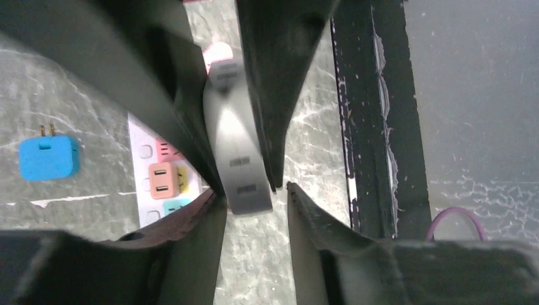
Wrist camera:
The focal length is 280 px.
> If we want the brown USB adapter and the blue plug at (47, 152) less likely to touch, which way should the brown USB adapter be nudged sideways in the picture, left or right?
Right
> A tray lid slides in from the camera's right side. Which is hidden first: the brown USB adapter or the blue plug?
The brown USB adapter
